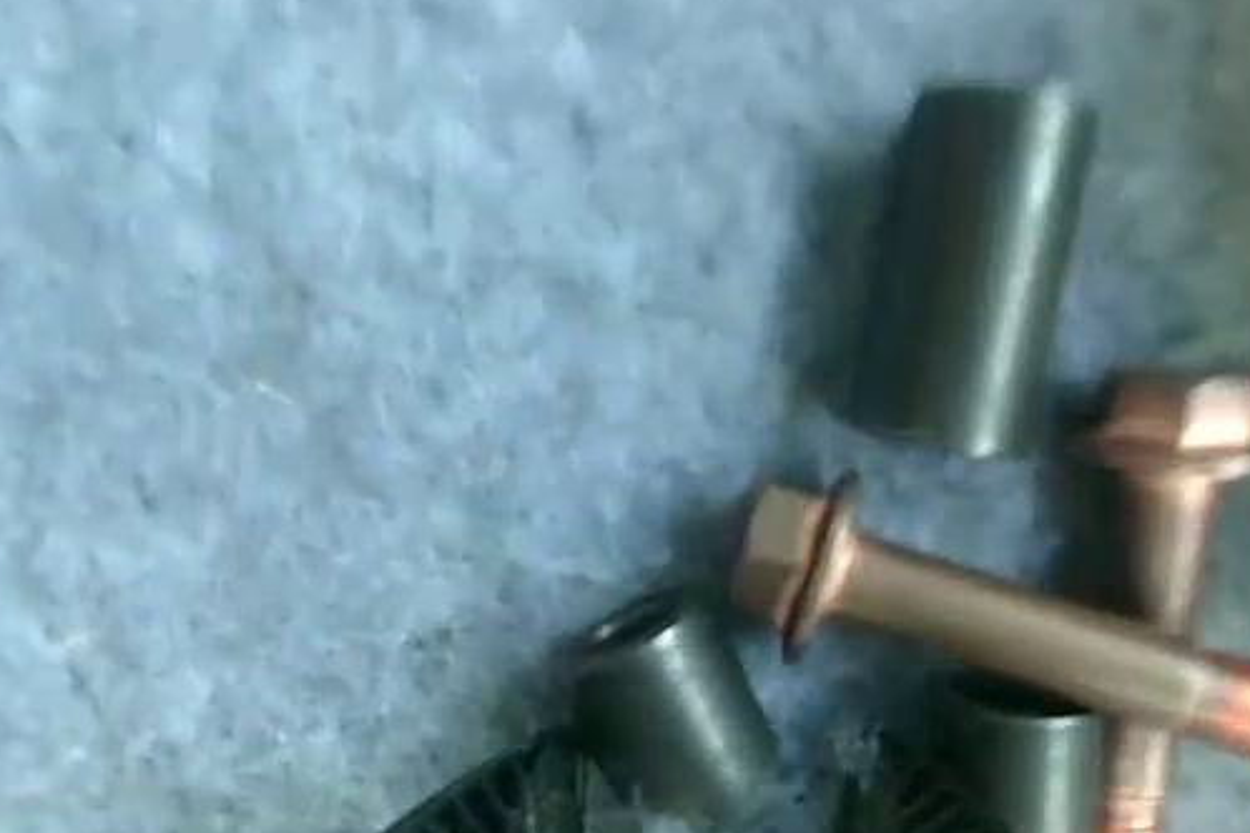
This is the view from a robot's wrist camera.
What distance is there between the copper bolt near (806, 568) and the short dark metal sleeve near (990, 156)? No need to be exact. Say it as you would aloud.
Four centimetres.

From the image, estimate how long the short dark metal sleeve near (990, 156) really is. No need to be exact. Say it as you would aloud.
Three centimetres.

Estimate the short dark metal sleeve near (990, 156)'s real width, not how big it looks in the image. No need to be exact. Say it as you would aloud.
Two centimetres.

